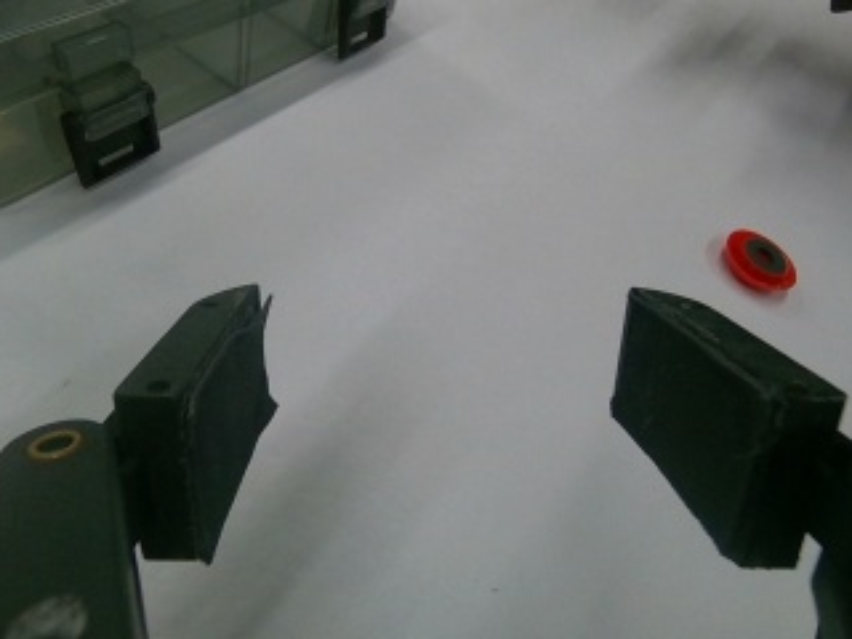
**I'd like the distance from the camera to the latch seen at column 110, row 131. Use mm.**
It's roughly 162 millimetres from the lens.

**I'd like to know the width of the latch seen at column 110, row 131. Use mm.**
About 25 millimetres across.

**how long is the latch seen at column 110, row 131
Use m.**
0.038 metres, roughly.

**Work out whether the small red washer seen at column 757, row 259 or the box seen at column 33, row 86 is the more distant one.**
The small red washer, by depth.

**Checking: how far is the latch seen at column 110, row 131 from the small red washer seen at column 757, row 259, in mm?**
Around 227 millimetres, point to point.

